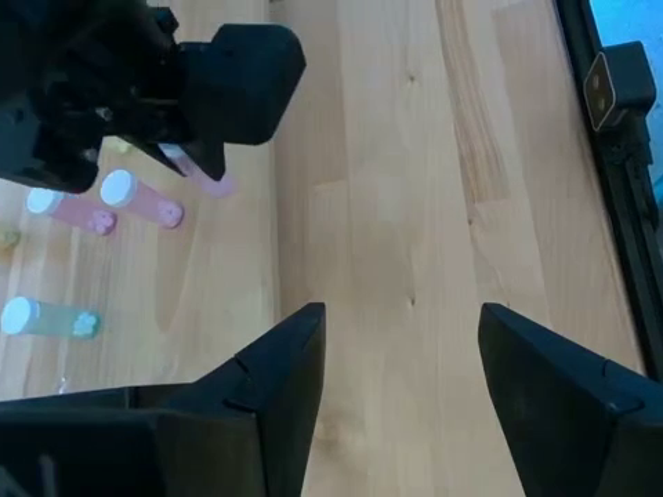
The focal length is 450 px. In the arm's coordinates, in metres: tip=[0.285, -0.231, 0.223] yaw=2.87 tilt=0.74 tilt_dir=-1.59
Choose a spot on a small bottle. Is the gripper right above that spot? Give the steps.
Small bottle: at (32, 316)
Where the gripper would land: (448, 389)
Gap right in the image ≈ -0.275 m
Gap up in the image ≈ 0.047 m
Image right, in the arm's axes = (cos(yaw), sin(yaw)) = (cos(2.87), sin(2.87)) = (-0.963, 0.268)
Image up, in the arm's axes = (-sin(yaw), cos(yaw)) = (-0.268, -0.963)
Move = gap right × image right + gap up × image up = -0.275 × (-0.963, 0.268) + 0.047 × (-0.268, -0.963) = (0.252, -0.119) m
Target = tip + move = (0.285, -0.231) + (0.252, -0.119) = (0.537, -0.350) m
Distance to move = √(0.252² + (-0.119)²) = 0.279 m
Lined up (within 0.02 m)? 0.279 ≥ 0.02, so no
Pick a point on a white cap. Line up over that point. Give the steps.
White cap: at (122, 184)
Where the gripper would land: (448, 389)
Gap right in the image ≈ -0.212 m
Gap up in the image ≈ 0.137 m
Image right, in the arm's axes = (cos(yaw), sin(yaw)) = (cos(2.87), sin(2.87)) = (-0.963, 0.268)
Image up, in the arm's axes = (-sin(yaw), cos(yaw)) = (-0.268, -0.963)
Move = gap right × image right + gap up × image up = -0.212 × (-0.963, 0.268) + 0.137 × (-0.268, -0.963) = (0.167, -0.189) m
Target = tip + move = (0.285, -0.231) + (0.167, -0.189) = (0.452, -0.420) m
Distance to move = √(0.167² + (-0.189)²) = 0.252 m
Lined up to begin with (within 0.02 m)? 0.252 ≥ 0.02, so no
